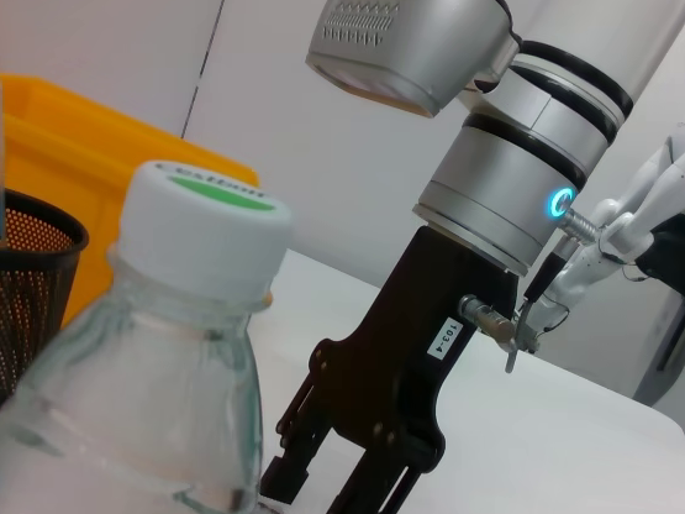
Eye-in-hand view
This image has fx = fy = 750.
[request] Need depth of pixel 283,365 from the camera. [cm] Answer in a sentence.
[reply] The range from the camera to pixel 283,365 is 52.7 cm.
[request] How far does the camera sit from the bottle at 167,383 in cm? Answer in a sentence.
[reply] Looking through the camera, the bottle at 167,383 is about 14.3 cm away.
[request] From the camera, how far is the pen holder at 11,295 in cm? Answer in a sentence.
[reply] The camera is separated from the pen holder at 11,295 by 29.2 cm.
[request] Need depth of pixel 273,142 from the camera. [cm] Answer in a sentence.
[reply] The range from the camera to pixel 273,142 is 83.3 cm.
[request] Tell me how far into the scene pixel 647,132 sits, measured from the camera. [cm] Answer in a sentence.
[reply] Pixel 647,132 sits 220.2 cm from the camera.
